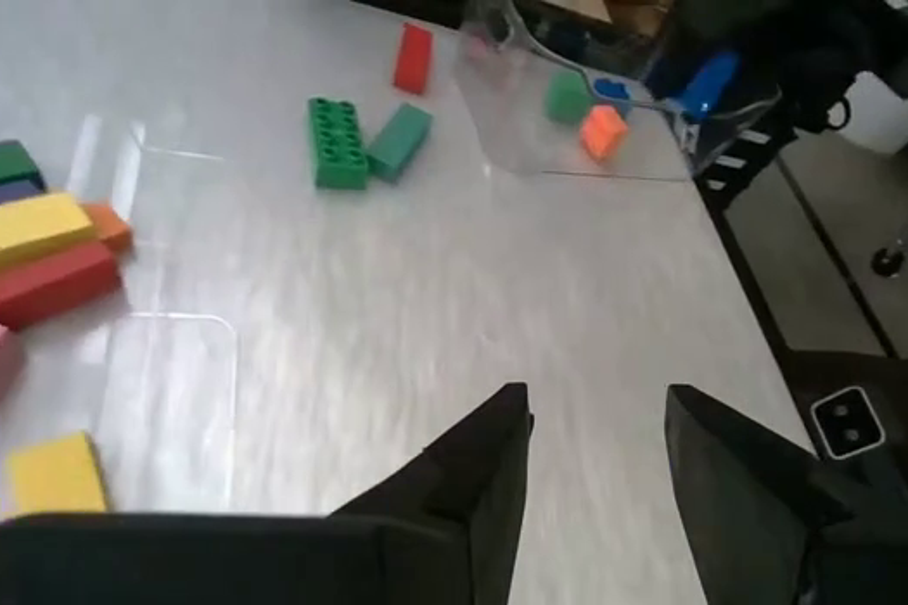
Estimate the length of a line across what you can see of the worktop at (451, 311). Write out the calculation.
Real size ≈ 44.8 cm
Opposite edges: (85, 311), (751, 311)
Apparent size = 751 - 85 = 666 px
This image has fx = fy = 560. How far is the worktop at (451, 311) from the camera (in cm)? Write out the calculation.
Distance = focal length · real size / apparent size = 560 · 44.8 / 666 = 37.7 cm
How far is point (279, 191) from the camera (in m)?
0.352
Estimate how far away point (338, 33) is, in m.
0.461
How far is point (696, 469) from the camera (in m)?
0.085
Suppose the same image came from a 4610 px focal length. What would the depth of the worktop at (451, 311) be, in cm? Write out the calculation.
Distance = focal length · real size / apparent size = 4610 · 44.8 / 666 = 310.1 cm
